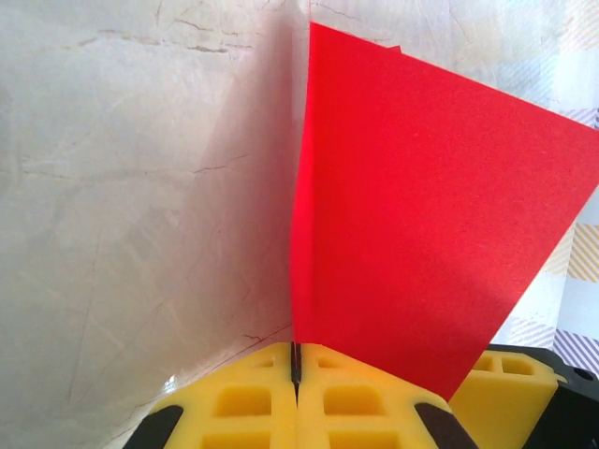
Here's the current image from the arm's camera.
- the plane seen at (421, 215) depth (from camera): 4 in.
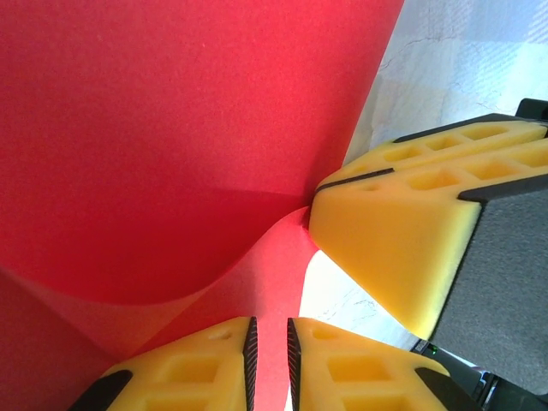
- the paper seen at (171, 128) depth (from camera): 2 in.
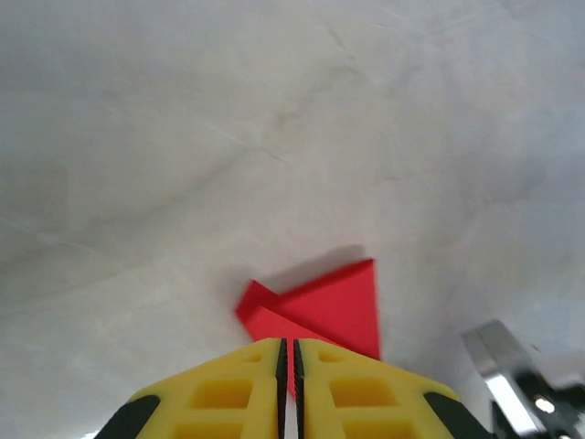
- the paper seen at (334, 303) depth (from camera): 7 in.
